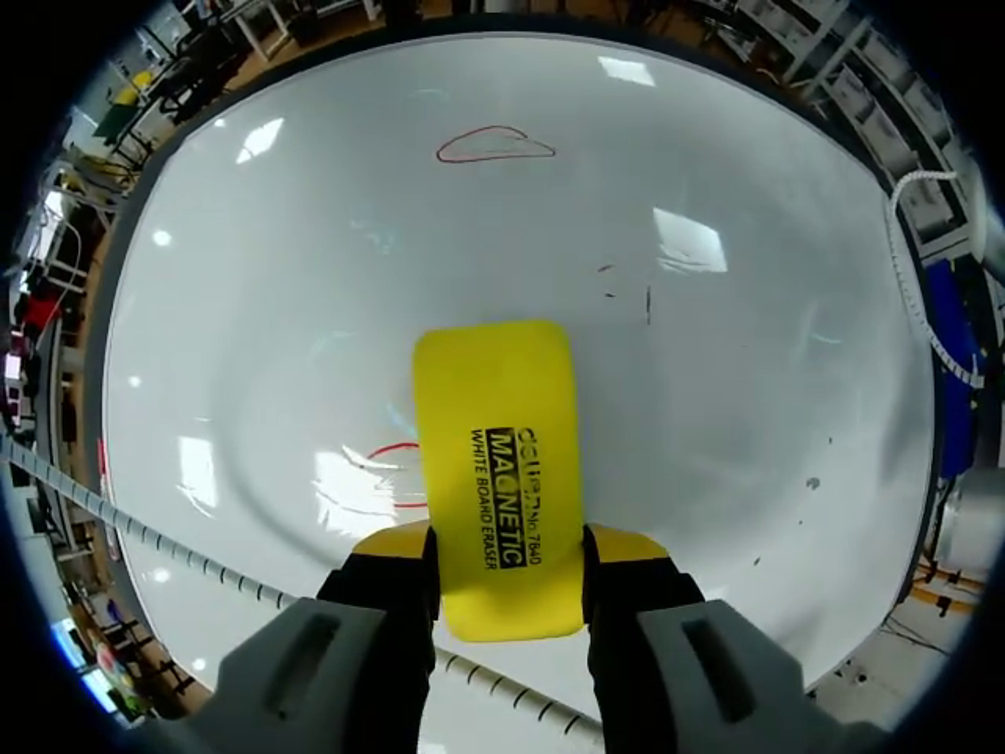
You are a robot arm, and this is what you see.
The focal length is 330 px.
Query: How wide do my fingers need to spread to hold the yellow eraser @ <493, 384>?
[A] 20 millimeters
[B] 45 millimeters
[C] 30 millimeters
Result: [B] 45 millimeters
